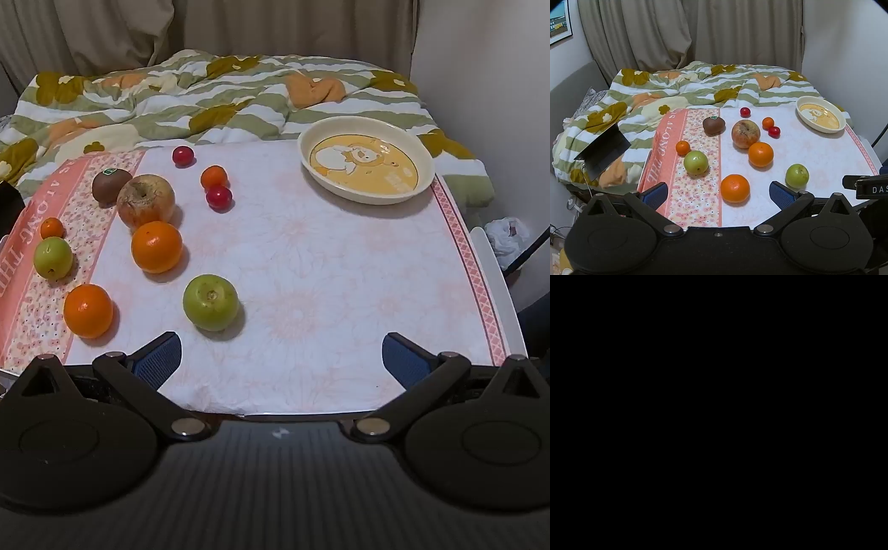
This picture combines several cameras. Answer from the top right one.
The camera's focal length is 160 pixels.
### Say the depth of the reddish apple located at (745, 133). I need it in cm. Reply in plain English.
The estimated depth of the reddish apple located at (745, 133) from the camera is 36.0cm.

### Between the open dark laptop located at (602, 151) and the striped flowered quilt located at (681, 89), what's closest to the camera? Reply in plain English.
Out of the open dark laptop located at (602, 151) and the striped flowered quilt located at (681, 89), closest to the camera is the open dark laptop.

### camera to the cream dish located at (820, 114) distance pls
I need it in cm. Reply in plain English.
The range from the camera to the cream dish located at (820, 114) is 47.7cm.

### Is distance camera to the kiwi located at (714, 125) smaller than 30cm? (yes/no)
no

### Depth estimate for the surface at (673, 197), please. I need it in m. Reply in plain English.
Looking through the camera, the surface at (673, 197) is about 0.319m away.

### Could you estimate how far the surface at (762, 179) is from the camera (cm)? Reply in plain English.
The z-distance from the camera to the surface at (762, 179) is 33.6cm.

